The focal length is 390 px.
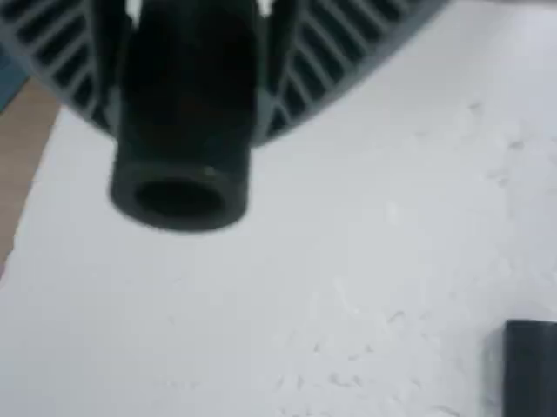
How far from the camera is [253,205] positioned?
28.1 cm

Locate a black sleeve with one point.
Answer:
(181, 165)
